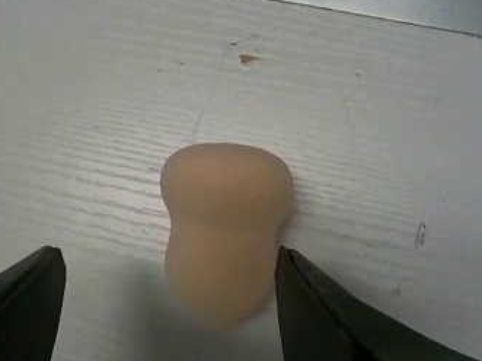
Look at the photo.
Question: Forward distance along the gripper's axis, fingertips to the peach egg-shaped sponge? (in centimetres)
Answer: 2.0 cm

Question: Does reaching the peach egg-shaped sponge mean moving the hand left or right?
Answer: right

